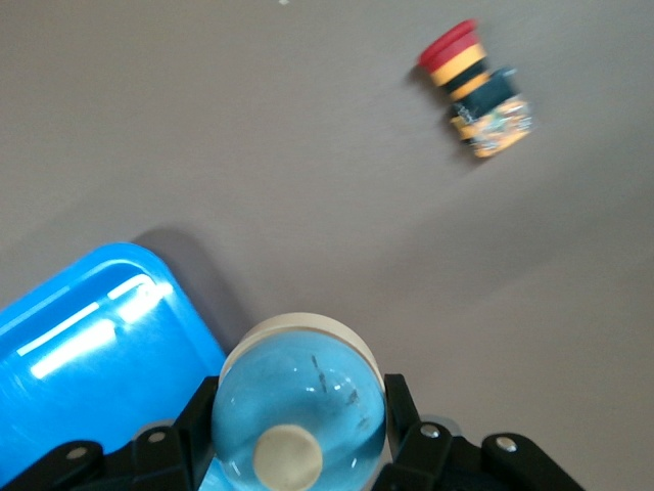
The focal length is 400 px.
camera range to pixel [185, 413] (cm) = 12.6
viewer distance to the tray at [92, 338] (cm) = 29.0
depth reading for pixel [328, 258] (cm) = 27.9
